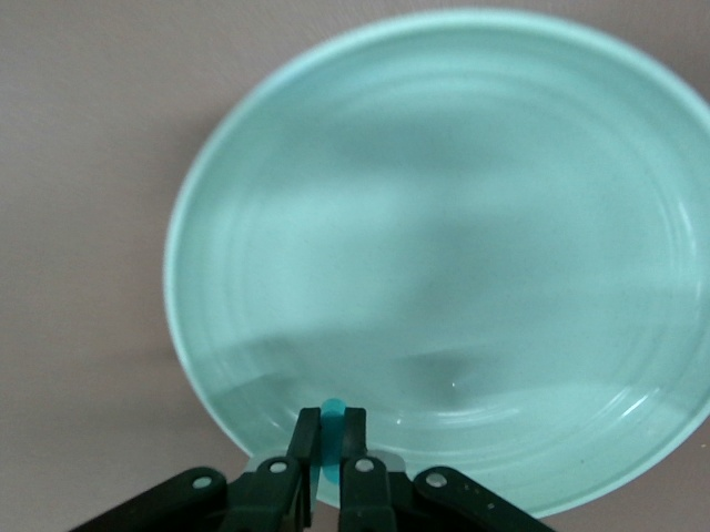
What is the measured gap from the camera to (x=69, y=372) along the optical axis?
7.94 inches

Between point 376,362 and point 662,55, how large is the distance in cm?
14.4

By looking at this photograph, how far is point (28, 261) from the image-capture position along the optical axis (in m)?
0.179

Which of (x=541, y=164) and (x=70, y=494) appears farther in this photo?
(x=70, y=494)

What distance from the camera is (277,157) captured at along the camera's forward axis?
144 mm

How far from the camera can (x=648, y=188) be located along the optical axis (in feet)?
0.448

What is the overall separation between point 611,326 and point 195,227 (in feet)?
0.514

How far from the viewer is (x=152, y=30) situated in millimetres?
139

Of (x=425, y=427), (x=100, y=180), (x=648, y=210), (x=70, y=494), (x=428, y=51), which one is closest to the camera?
(x=428, y=51)

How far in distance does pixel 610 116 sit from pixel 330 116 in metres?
0.085

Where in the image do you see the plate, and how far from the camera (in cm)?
[444, 221], 15.4 cm

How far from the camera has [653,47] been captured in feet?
0.427

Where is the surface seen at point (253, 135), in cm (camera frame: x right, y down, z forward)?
(-3.2, -4.2, 13.3)

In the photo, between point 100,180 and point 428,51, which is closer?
point 428,51

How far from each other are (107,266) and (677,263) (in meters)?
0.215

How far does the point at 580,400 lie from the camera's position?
175 mm

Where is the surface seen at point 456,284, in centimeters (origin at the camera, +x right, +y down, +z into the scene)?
(3.7, 0.5, 16.3)

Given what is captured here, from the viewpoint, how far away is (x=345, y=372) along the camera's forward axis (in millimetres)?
183
